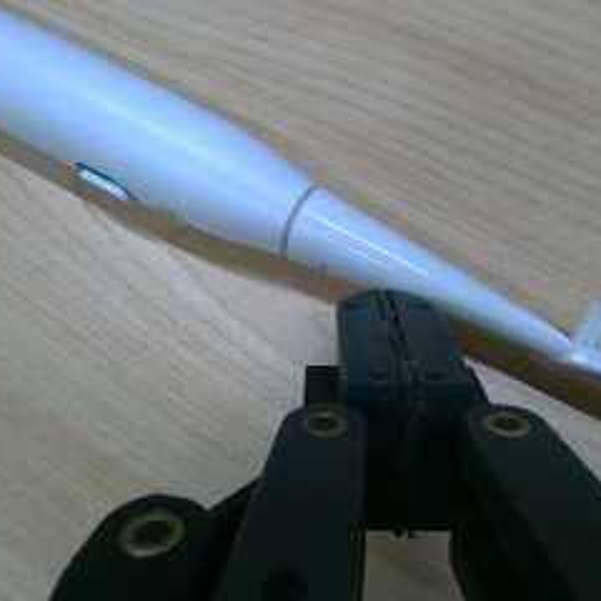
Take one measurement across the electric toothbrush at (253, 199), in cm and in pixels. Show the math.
True size: about 2.1 cm
Endpoints: (233, 241), (275, 154)
Size in the image = sqrt((275 - 233)^2 + (241 - 154)^2) = 97 px
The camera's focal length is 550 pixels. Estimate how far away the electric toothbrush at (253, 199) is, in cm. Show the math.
Depth = focal length * true size / size in the image = 550 * 2.1 / 97 = 11.9 cm
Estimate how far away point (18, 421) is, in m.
0.115
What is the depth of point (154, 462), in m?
0.111
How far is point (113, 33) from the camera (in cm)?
14.5
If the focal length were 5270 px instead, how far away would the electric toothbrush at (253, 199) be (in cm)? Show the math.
Depth = focal length * true size / size in the image = 5270 * 2.1 / 97 = 114.1 cm
